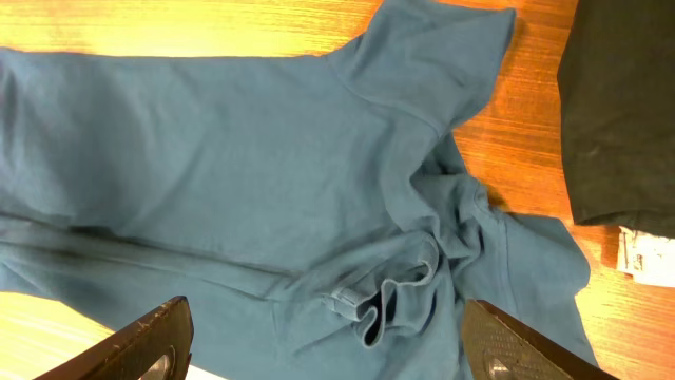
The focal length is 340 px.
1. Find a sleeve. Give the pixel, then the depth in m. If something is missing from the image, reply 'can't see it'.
x=622, y=106, 0.263 meters
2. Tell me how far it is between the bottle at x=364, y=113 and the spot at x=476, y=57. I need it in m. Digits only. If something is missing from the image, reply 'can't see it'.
can't see it
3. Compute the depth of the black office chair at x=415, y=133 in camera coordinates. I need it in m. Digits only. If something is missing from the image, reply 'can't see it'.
can't see it
